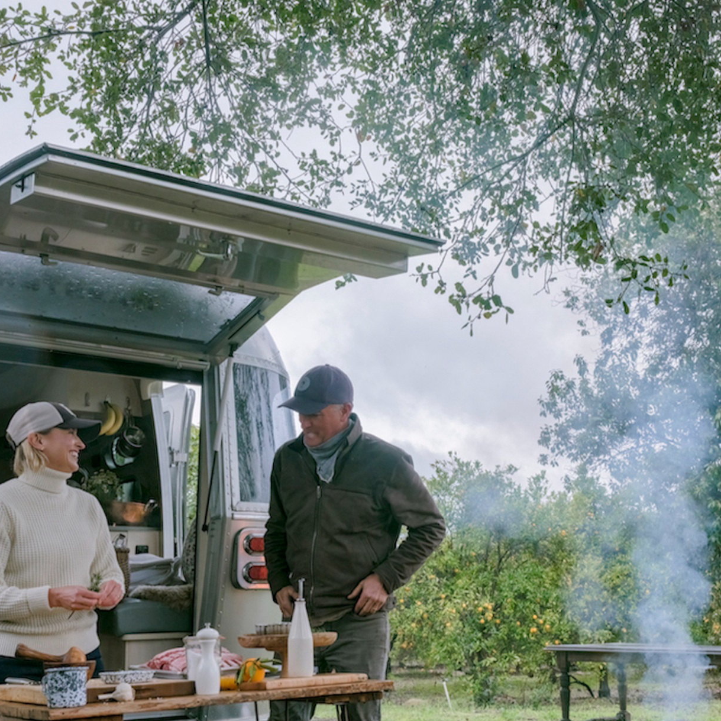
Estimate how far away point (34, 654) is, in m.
2.893
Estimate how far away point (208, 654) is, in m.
2.793
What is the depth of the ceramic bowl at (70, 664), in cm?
252.3
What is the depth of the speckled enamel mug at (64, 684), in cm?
246.7
